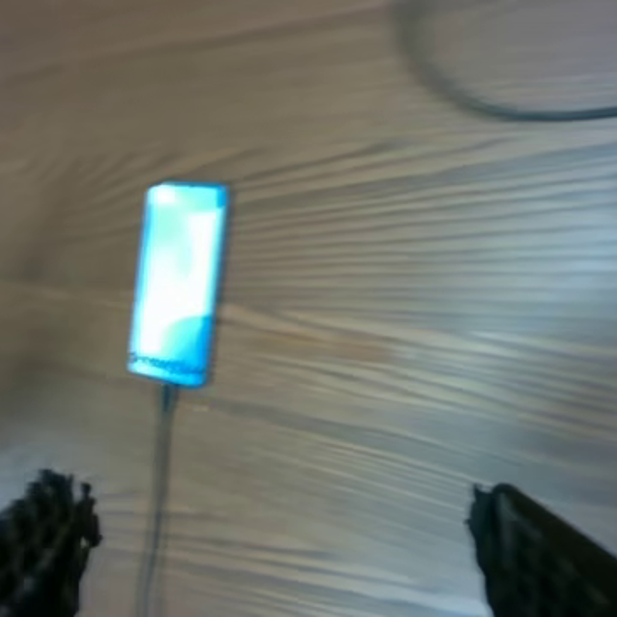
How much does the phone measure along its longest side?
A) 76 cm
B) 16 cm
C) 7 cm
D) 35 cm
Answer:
B) 16 cm
